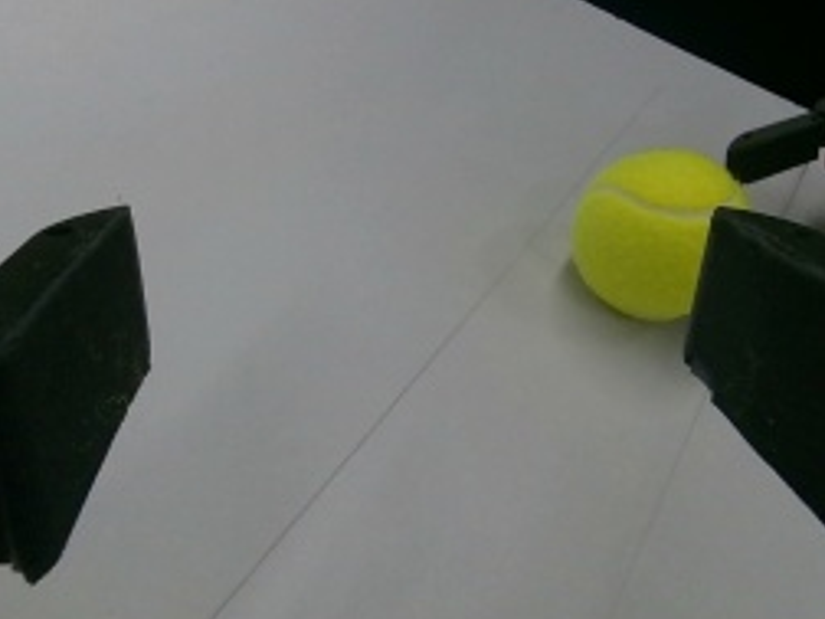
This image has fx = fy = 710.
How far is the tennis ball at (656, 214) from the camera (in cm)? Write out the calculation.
True size ≈ 6.2 cm
Edge pixels: (609, 301), (691, 152)
Apparent size = √((691 - 609)² + (301 - 152)²) = 170 px
Depth = focal length · true size / apparent size = 710 · 6.2 / 170 = 25.9 cm
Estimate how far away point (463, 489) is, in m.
0.230
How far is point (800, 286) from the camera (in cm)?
8.2
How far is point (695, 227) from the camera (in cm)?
25.0
